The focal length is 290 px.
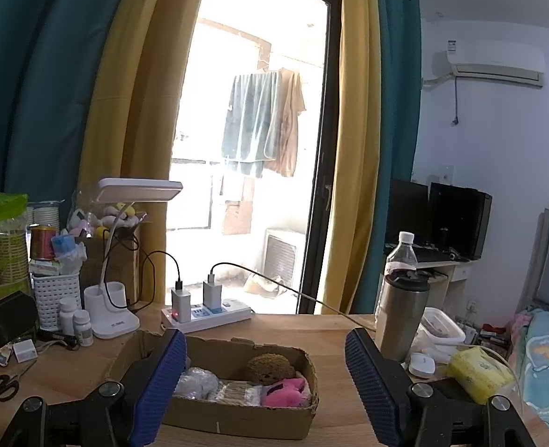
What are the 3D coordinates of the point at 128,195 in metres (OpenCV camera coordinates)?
(-0.210, -0.045, 0.381)

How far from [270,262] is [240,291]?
373mm

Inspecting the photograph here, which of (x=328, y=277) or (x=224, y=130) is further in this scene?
(x=224, y=130)

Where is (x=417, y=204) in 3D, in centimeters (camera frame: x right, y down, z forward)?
(93.2, -13.9, 172.2)

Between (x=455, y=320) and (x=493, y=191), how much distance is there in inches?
39.86

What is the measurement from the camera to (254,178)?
1877mm

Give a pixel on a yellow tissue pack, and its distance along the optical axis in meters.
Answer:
(481,373), 0.341 meters

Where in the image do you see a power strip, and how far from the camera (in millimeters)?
(206, 314), 555 millimeters

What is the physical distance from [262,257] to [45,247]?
1.689 metres

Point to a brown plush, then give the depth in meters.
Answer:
(268,367), 0.363 meters

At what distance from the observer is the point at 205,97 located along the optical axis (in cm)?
178.8

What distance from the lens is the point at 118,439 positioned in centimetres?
5.2

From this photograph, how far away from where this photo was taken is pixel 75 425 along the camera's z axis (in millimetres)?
53

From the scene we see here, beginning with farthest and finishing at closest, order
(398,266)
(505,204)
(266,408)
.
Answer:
(505,204)
(398,266)
(266,408)

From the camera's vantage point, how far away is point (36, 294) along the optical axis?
1.255ft

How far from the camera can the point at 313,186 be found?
1.409m

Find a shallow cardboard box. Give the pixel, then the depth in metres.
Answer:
(242,420), 0.273 metres

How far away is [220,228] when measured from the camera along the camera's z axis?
2037 millimetres

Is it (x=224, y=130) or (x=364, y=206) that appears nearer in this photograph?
(x=364, y=206)

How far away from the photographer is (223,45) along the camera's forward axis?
168.8cm

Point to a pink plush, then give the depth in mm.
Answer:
(284,392), 316 mm

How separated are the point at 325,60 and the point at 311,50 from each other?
457 millimetres
